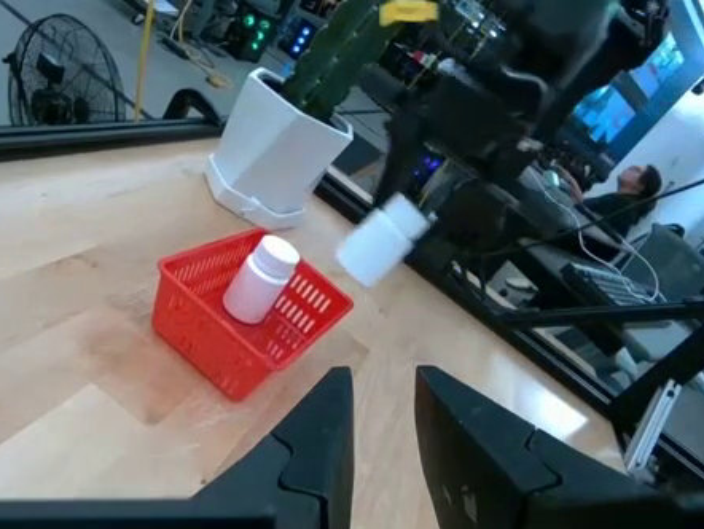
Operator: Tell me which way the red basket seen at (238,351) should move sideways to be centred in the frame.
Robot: Right.
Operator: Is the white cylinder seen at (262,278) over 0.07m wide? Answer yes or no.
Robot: No.
